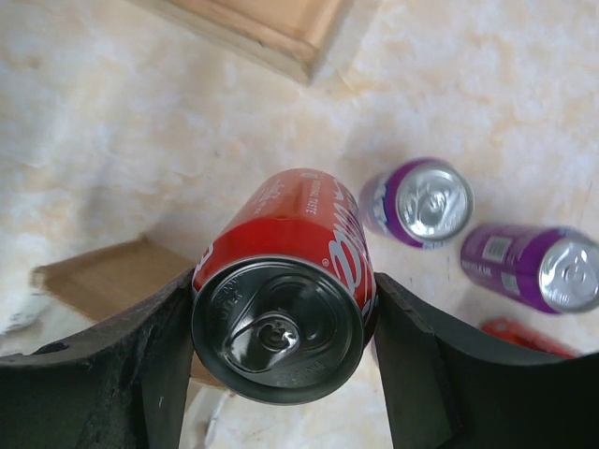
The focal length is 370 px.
Input: Report the depth difference of pixel 21,95 with respect to the red beverage can at pixel 309,214.
Output: approx. 8.6 inches
Input: How far is pixel 5,279 from me, looking through this camera?
Output: approx. 14.0 inches
Input: Give me the range from the camera to pixel 239,114.
Output: approx. 13.9 inches
Input: please estimate depth for pixel 24,150
Output: approx. 13.8 inches
